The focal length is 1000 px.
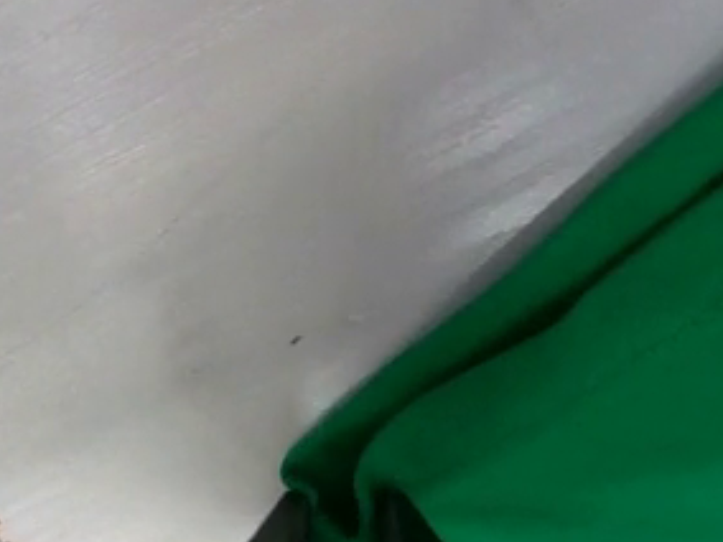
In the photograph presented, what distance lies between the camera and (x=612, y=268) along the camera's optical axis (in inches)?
5.04

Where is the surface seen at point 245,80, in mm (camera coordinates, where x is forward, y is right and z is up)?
(113, -13, 21)

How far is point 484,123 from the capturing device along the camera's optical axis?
0.386ft

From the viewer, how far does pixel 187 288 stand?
126 millimetres

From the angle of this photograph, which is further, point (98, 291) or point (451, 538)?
point (451, 538)

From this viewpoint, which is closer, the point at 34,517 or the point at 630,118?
the point at 630,118

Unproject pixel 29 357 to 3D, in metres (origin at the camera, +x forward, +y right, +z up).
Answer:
(0.130, -0.043, -0.011)

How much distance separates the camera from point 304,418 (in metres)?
0.138

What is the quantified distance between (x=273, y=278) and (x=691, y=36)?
0.056 m

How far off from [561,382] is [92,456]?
2.60 inches

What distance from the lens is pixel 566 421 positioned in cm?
13.7

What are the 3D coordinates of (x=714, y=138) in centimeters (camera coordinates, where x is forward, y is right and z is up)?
(12.0, 4.1, 1.5)

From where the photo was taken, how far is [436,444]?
139mm

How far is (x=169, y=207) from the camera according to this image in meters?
0.120

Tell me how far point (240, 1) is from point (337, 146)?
19 millimetres

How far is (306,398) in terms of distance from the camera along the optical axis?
0.136 metres

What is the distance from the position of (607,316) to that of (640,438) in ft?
0.071

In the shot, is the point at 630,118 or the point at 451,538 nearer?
the point at 630,118

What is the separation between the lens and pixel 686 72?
0.116 m

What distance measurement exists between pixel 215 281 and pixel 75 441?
33mm

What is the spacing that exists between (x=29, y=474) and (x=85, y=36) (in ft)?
0.211
